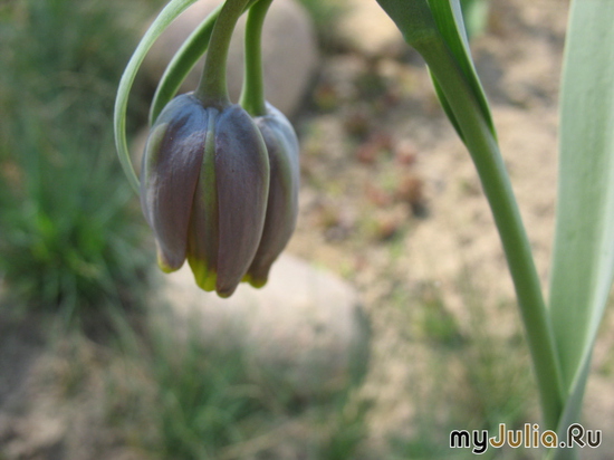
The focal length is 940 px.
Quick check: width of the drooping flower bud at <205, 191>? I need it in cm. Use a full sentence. In reality, the drooping flower bud at <205, 191> is 1.7 cm wide.
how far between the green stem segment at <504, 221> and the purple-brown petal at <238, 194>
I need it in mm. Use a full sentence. The green stem segment at <504, 221> and the purple-brown petal at <238, 194> sit about 37 mm from each other.
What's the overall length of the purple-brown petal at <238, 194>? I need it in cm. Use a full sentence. End to end, the purple-brown petal at <238, 194> spans about 2.5 cm.
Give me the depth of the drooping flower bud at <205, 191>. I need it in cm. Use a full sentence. From the lens, the drooping flower bud at <205, 191> is about 12.7 cm away.
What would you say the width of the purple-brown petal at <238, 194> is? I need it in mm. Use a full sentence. The true width of the purple-brown petal at <238, 194> is 7 mm.
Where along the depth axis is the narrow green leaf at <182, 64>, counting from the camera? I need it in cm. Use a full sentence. The estimated depth of the narrow green leaf at <182, 64> from the camera is 12.8 cm.
